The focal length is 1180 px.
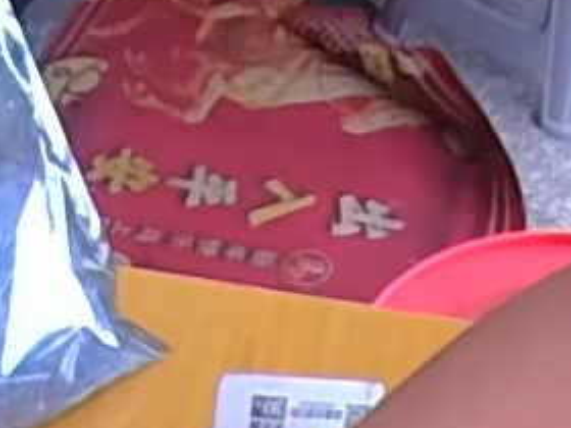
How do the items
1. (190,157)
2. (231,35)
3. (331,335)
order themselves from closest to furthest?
(331,335)
(190,157)
(231,35)

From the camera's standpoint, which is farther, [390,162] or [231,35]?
[231,35]

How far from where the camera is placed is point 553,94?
1346mm

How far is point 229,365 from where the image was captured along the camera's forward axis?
44.5cm

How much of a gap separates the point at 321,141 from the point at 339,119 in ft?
0.148

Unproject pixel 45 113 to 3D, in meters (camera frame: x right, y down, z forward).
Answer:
(-0.085, -0.036, 0.416)

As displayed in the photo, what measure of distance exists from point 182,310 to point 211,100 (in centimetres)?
90.5

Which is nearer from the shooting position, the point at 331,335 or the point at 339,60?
the point at 331,335

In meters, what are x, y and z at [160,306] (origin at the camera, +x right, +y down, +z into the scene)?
(-0.048, 0.035, 0.451)

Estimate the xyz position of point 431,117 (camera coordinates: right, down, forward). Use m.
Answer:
(0.161, -0.107, 1.299)

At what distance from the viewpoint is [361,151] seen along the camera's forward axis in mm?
1289

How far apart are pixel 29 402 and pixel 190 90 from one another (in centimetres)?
97.3

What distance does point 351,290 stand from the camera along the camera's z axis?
1163 millimetres

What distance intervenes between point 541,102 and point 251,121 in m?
0.332

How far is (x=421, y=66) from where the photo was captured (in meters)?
1.298

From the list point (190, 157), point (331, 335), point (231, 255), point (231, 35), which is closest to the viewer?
point (331, 335)

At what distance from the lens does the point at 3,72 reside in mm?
403

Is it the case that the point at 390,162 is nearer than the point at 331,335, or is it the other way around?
the point at 331,335

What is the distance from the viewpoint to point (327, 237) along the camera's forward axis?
1196 millimetres

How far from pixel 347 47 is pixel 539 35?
235 millimetres

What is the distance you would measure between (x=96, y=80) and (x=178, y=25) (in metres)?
0.162

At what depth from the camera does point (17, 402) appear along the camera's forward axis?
0.395 meters

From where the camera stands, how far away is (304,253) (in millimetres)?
1175
